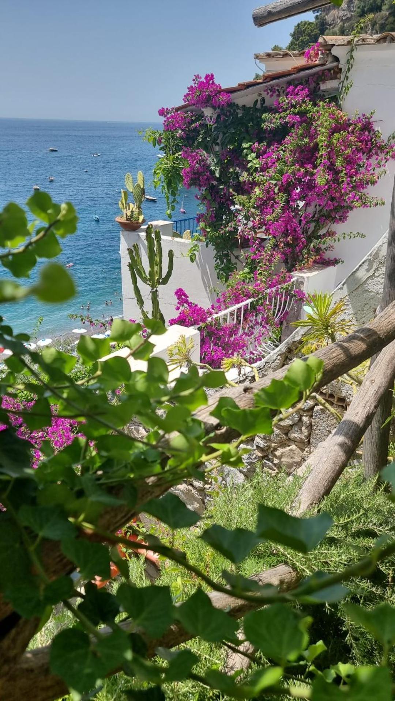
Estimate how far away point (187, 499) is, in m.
3.422
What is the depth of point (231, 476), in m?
3.131
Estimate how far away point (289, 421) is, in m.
3.164
